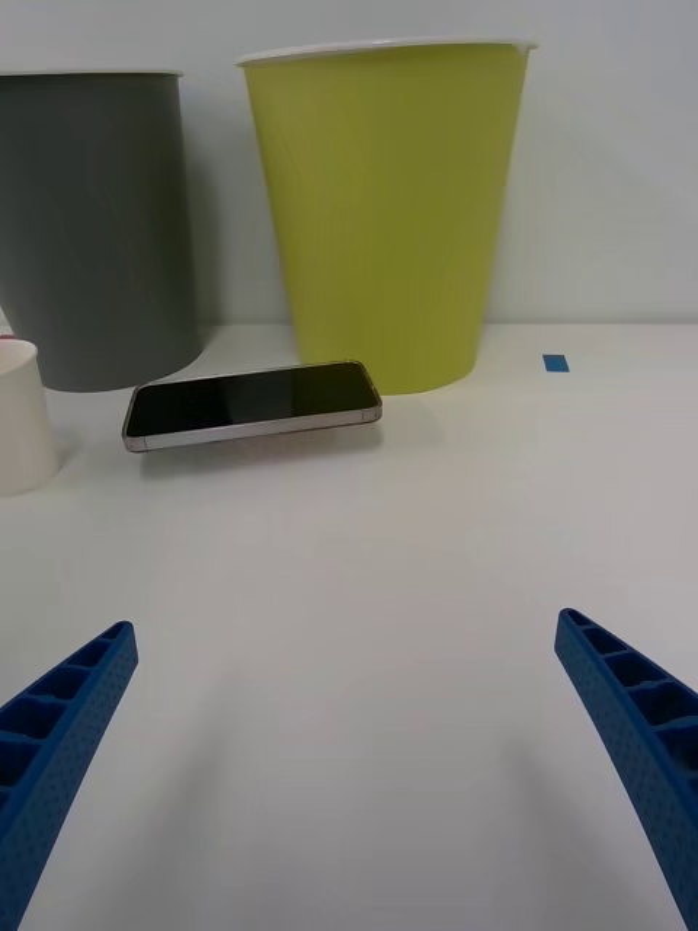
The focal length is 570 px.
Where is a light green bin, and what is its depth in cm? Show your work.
Location: (391, 205)
Opposite edges: (385, 44), (412, 393)
Size in pixels = √((412 − 385)² + (393 − 44)²) = 350 px
Physical size ≈ 22.9 cm
Distance = focal length × physical size ÷ size in pixels = 570 × 22.9 ÷ 350 = 37.3 cm
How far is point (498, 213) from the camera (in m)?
0.418
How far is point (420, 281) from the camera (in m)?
0.404
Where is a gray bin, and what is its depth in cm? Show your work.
Location: (96, 220)
Opposite edges: (78, 73), (108, 390)
Size in pixels = √((108 − 78)² + (390 − 73)²) = 318 px
Physical size ≈ 22.9 cm
Distance = focal length × physical size ÷ size in pixels = 570 × 22.9 ÷ 318 = 41.0 cm
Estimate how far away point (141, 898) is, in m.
0.172
